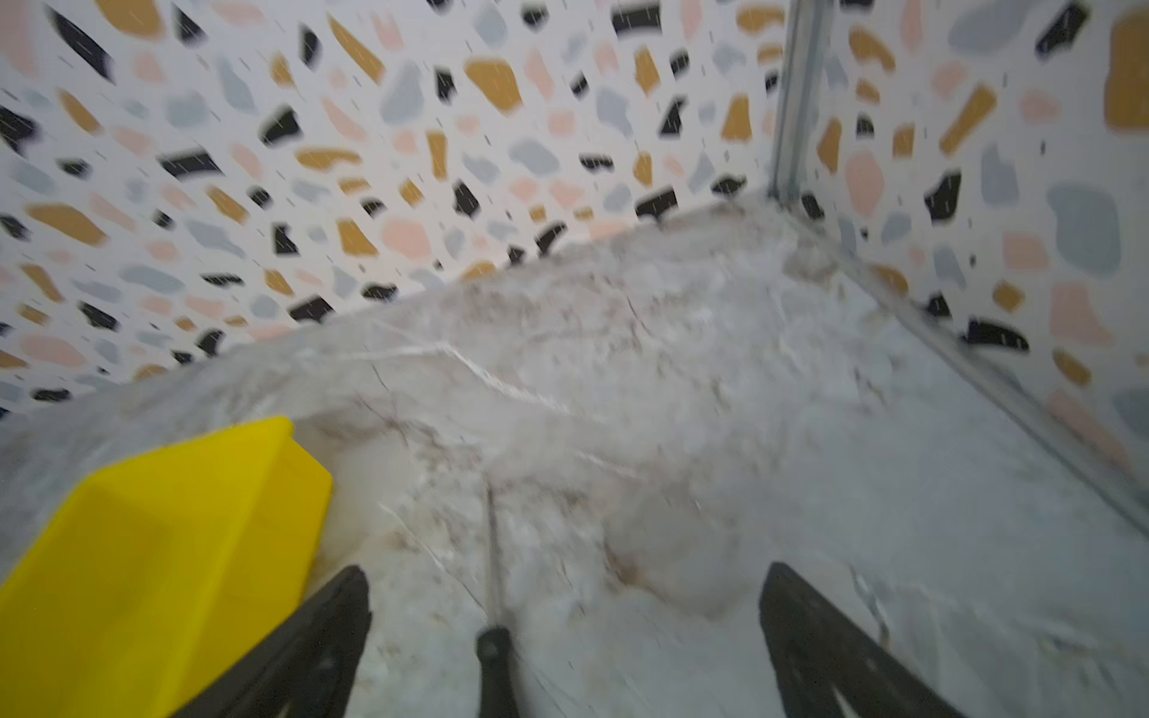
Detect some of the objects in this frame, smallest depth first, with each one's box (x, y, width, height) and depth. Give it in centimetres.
1. screwdriver with black handle: [476, 484, 43, 234], 23.0 cm
2. yellow plastic bin: [0, 418, 332, 300], 33.0 cm

